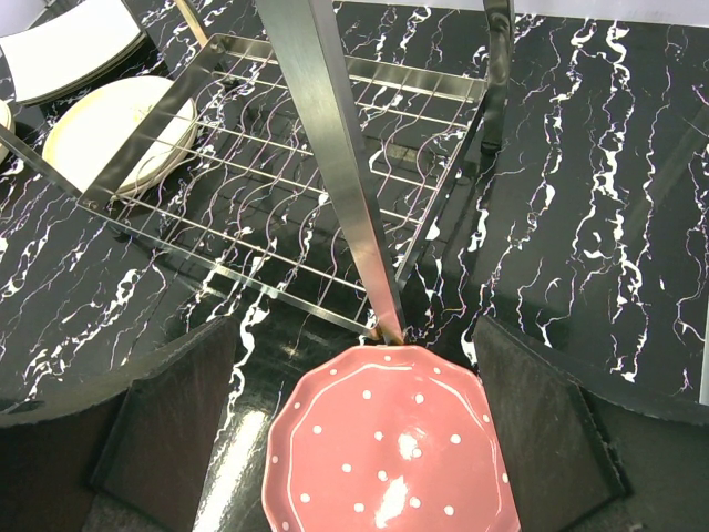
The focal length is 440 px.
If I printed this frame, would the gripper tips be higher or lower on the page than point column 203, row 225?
Lower.

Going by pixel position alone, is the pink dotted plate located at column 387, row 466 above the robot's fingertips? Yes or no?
No.

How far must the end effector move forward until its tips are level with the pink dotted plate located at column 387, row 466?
About 0.8 inches.

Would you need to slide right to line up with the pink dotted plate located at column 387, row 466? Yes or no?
Yes.

